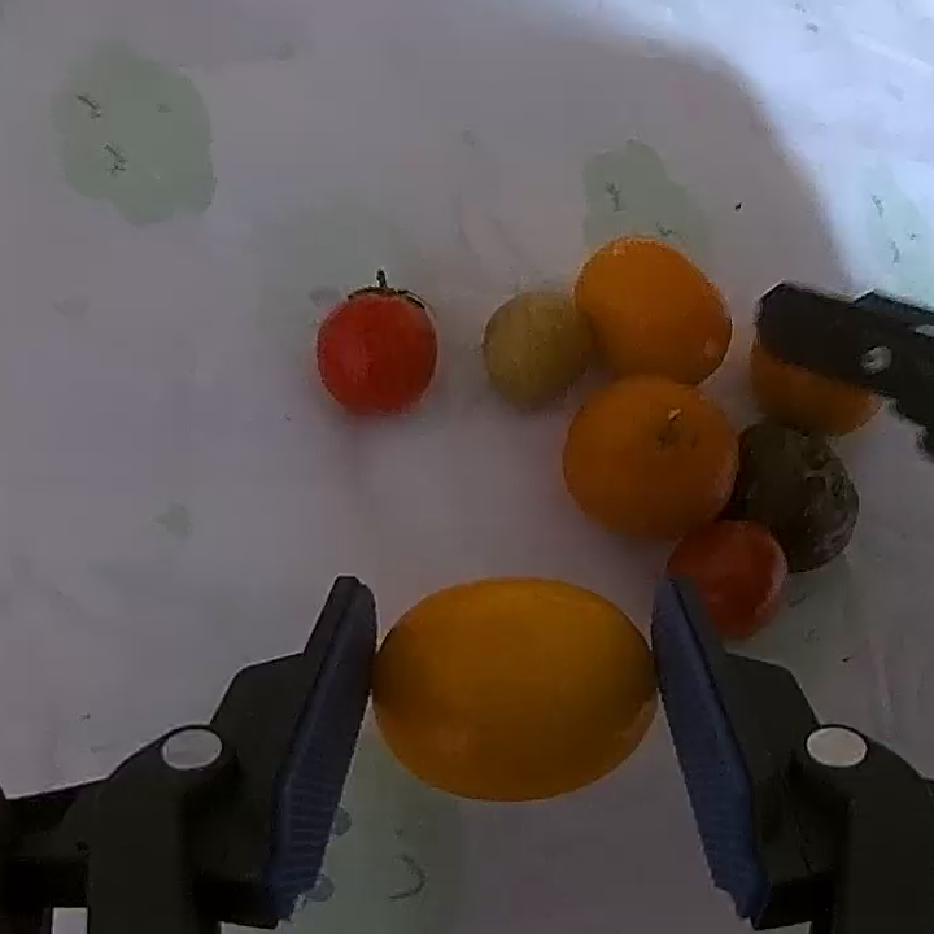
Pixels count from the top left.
If the gripper fingers can only open to 5 cm, is the small greenish fruit at (536,348) too wide to fit between them? (yes/no)
Answer:
No
Versus the dark wrinkled fruit at (798,493), is the yellow fruit at (513,688) further right or further left in the image?
Answer:
Left
How does the dark wrinkled fruit at (798,493) compare with the yellow fruit at (513,688) in distance from the camera? Answer closer or farther.
Answer:
Farther
Relative to the small greenish fruit at (536,348), is the dark wrinkled fruit at (798,493) on the left or the right in the image?
Answer:
Right
To end up at the small greenish fruit at (536,348), does the yellow fruit at (513,688) have to move farther from the camera or closer to it?
Answer:
Farther
